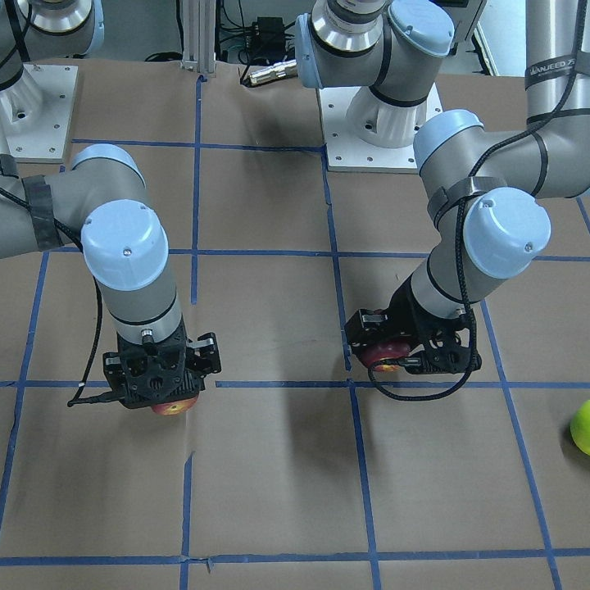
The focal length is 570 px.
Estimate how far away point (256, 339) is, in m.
0.90
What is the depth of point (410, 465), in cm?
80.7
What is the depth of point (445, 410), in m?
0.86
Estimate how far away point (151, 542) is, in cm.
74.2
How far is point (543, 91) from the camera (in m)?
0.61
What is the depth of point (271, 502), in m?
0.77
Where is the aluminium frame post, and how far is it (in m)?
(199, 16), 1.090 m
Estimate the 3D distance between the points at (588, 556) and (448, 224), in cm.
52.0
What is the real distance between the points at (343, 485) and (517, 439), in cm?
27.0
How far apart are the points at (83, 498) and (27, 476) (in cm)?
8.3
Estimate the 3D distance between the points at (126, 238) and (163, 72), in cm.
79.4
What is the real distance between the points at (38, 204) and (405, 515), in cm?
61.1
